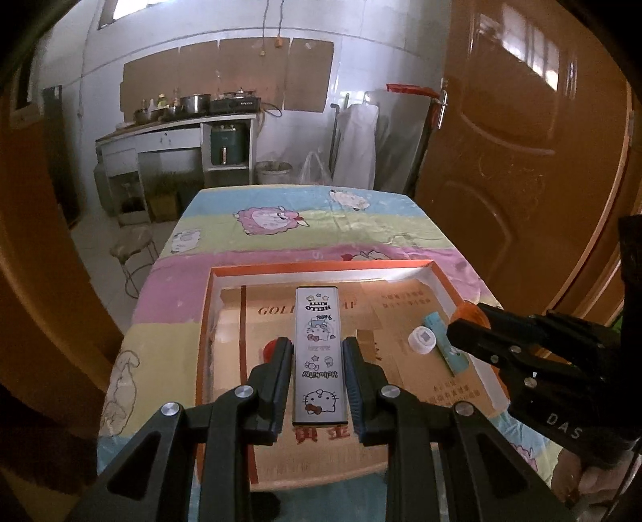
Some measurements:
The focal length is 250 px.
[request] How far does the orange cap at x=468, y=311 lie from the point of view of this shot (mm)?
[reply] 144 mm
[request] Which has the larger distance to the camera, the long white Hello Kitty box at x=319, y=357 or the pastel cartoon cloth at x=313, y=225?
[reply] the pastel cartoon cloth
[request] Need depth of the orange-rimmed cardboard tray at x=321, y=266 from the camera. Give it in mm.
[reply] 296 mm
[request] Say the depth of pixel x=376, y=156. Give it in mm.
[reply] 1537 mm
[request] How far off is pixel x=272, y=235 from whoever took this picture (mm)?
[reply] 389 mm
